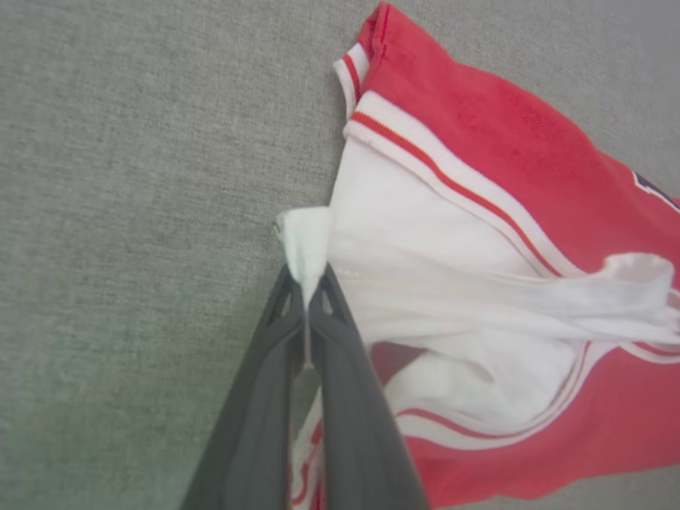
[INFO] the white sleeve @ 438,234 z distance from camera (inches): 6
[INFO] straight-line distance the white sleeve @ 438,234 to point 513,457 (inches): 4
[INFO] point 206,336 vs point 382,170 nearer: point 206,336
